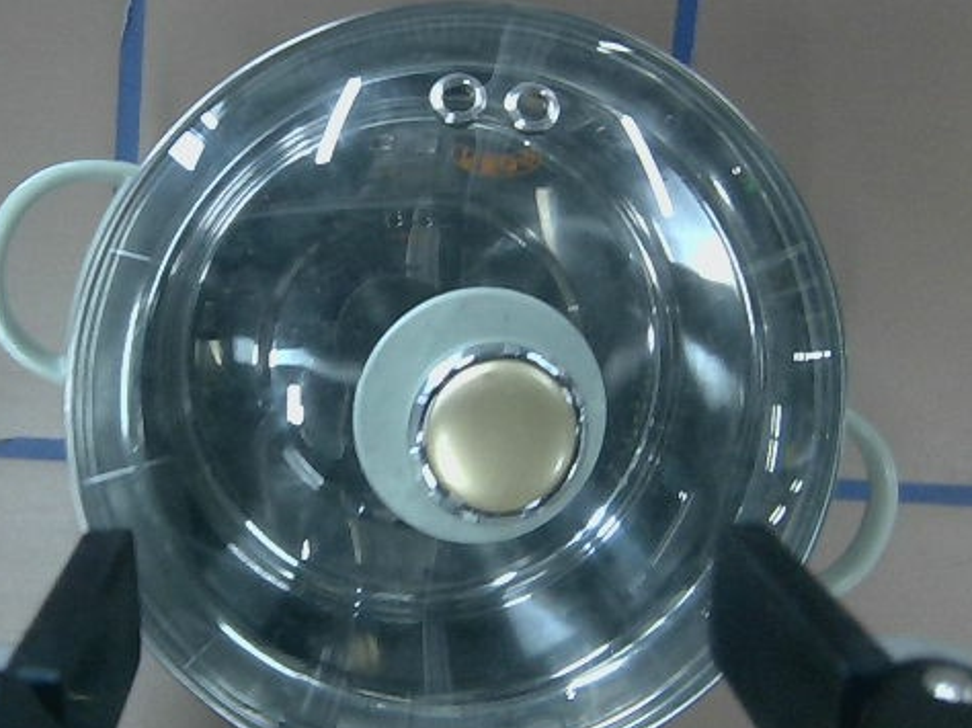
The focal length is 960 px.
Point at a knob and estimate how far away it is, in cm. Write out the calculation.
Pixel: (501, 433)
Edges: (449, 382), (556, 489)
Apparent span = sqrt((556 - 449)**2 + (489 - 382)**2) = 151 px
Actual span ~ 3.8 cm
Depth = focal length * actual span / apparent span = 960 * 3.8 / 151 = 24.2 cm
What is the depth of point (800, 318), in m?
0.30
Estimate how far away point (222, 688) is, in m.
0.30
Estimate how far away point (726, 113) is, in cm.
29.3
